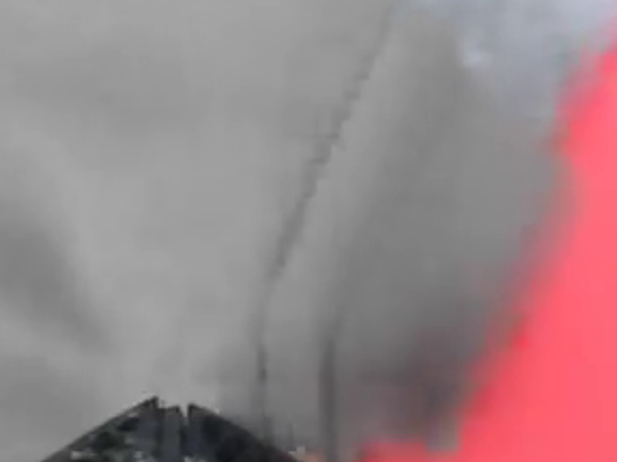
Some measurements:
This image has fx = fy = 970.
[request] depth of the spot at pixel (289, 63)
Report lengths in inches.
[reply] around 5.2 in
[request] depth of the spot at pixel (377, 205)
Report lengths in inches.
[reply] around 5.5 in
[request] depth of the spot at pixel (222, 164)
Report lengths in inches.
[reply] around 5.4 in
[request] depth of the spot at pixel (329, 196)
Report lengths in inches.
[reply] around 5.5 in
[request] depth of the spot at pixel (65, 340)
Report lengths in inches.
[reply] around 5.8 in
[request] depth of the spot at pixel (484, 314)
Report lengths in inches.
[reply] around 5.6 in
